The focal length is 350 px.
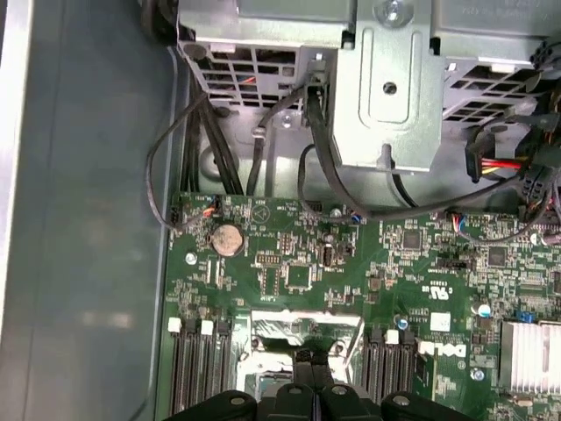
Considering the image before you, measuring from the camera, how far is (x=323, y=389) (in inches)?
4.22

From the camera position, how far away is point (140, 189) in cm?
19.0

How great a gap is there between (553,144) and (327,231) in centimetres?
12.7

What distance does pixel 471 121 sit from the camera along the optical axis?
0.24m

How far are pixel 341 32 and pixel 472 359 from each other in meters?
0.22

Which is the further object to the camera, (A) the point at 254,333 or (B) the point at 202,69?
(A) the point at 254,333

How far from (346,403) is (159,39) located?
0.19 meters

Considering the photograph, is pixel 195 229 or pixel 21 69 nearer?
pixel 21 69

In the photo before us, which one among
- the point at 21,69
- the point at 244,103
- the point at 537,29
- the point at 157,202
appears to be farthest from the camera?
the point at 244,103

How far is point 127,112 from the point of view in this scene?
0.17 m

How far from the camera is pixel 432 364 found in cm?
19.8

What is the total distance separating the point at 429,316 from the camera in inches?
9.08

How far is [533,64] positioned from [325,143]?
0.329 feet

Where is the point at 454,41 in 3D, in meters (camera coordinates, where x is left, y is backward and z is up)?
(-0.080, -0.157, 0.080)

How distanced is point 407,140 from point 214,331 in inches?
6.38

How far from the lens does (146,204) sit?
0.656 ft

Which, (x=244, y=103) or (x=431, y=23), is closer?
(x=431, y=23)

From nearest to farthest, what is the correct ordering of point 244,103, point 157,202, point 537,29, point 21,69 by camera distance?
point 21,69, point 537,29, point 157,202, point 244,103

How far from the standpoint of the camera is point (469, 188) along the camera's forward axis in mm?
247

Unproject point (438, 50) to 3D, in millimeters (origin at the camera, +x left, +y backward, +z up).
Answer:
(-73, -157, 76)

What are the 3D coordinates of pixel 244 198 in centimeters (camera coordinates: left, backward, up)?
(2.3, -23.4, 1.1)

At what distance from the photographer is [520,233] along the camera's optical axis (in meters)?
0.22

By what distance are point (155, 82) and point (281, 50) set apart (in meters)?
0.08
